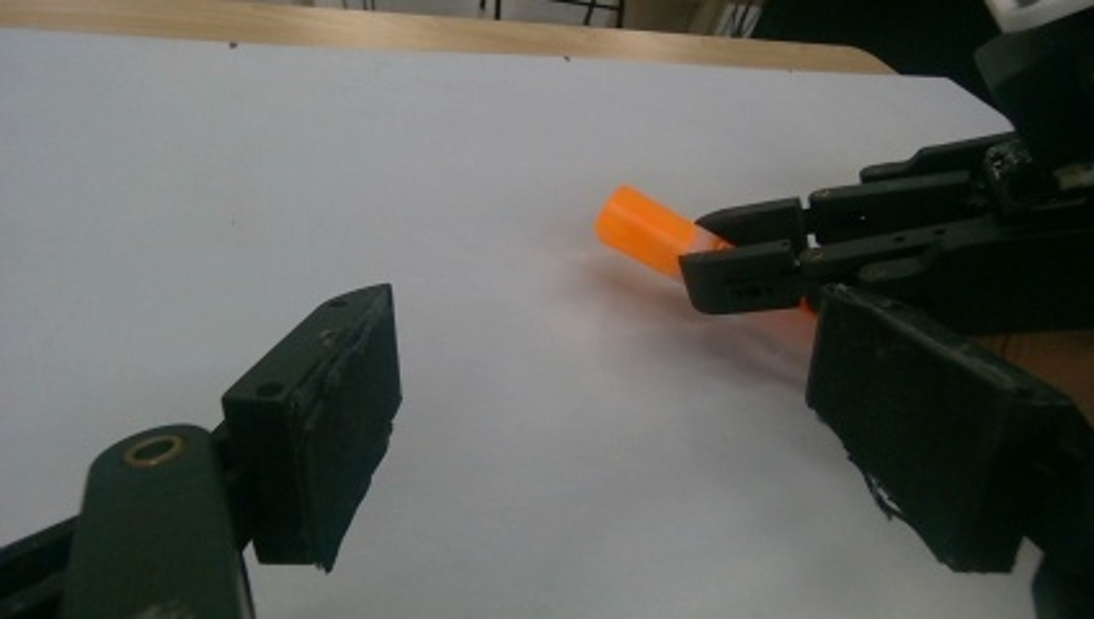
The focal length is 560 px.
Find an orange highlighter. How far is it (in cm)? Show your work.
Position in the image: (648, 230)
Opposite edges: (648, 265), (674, 212)
Span in pixels = √((674 − 648)² + (265 − 212)²) = 59 px
Physical span ≈ 2.3 cm
Depth = focal length × physical span / span in pixels = 560 × 2.3 / 59 = 21.8 cm
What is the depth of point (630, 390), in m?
0.204
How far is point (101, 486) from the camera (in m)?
0.054
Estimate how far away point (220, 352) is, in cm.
17.9
